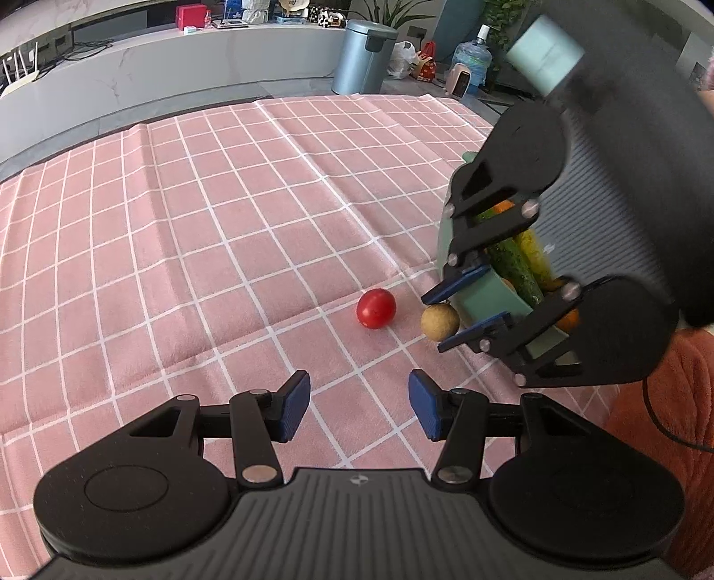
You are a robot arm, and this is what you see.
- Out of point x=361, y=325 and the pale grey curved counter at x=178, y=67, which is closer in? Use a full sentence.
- Out of point x=361, y=325 and the pale grey curved counter at x=178, y=67, closest to the camera is point x=361, y=325.
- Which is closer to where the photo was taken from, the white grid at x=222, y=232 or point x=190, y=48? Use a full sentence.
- Looking at the white grid at x=222, y=232 and point x=190, y=48, the camera sits closer to the white grid at x=222, y=232.
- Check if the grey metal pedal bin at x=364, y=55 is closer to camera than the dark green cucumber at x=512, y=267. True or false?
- False
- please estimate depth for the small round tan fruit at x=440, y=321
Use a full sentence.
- From the lens, the small round tan fruit at x=440, y=321 is about 20.3cm away.
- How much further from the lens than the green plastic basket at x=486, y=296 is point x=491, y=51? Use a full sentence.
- Point x=491, y=51 is more remote from the camera than the green plastic basket at x=486, y=296 by 167.9cm.
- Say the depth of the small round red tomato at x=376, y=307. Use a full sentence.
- The depth of the small round red tomato at x=376, y=307 is 22.3cm.
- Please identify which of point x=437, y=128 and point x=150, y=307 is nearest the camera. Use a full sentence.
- Of the two, point x=437, y=128 and point x=150, y=307, the one nearest the camera is point x=150, y=307.
